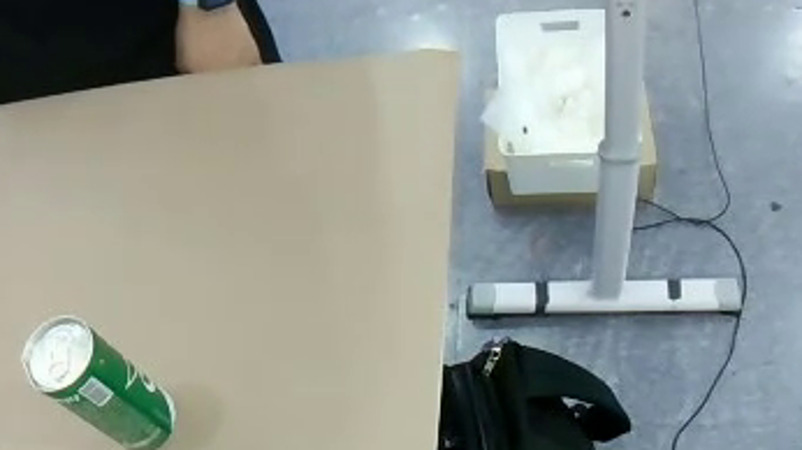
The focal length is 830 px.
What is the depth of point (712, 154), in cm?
155.4
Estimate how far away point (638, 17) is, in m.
0.871
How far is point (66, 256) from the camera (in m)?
0.738
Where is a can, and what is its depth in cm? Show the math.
Pixel: (73, 363)
Endpoints: (77, 414), (123, 358)
Span in the image = sqrt((123 - 77)**2 + (414 - 358)**2) = 72 px
Actual span ~ 4.8 cm
Depth = focal length * actual span / span in the image = 830 * 4.8 / 72 = 55.3 cm
